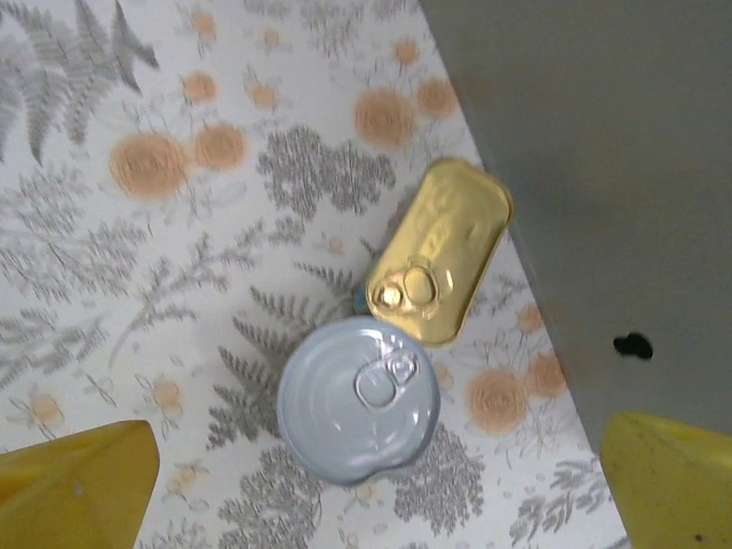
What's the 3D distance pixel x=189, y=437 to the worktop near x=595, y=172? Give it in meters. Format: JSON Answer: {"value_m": 0.25}
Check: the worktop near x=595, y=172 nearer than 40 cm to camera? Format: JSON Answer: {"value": true}
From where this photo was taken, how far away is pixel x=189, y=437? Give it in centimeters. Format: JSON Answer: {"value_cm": 24}
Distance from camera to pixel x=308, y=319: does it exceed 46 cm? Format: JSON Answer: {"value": false}
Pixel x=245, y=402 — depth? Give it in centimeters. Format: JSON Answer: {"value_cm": 25}
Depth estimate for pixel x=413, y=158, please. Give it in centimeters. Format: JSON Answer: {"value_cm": 29}
